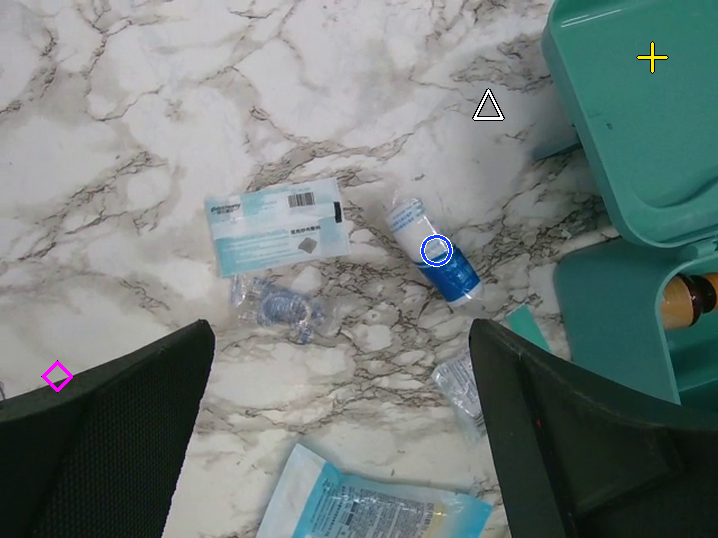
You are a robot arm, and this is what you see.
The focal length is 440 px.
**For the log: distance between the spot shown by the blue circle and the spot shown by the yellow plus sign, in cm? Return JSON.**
{"estimate_cm": 17.6}

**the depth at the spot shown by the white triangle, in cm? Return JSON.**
{"estimate_cm": 33.5}

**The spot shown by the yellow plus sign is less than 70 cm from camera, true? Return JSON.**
{"estimate": true}

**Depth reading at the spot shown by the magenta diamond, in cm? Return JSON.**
{"estimate_cm": 33.9}

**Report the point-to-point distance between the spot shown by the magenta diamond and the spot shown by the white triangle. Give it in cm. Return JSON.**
{"estimate_cm": 39.4}

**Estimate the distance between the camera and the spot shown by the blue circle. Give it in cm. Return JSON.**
{"estimate_cm": 30.7}

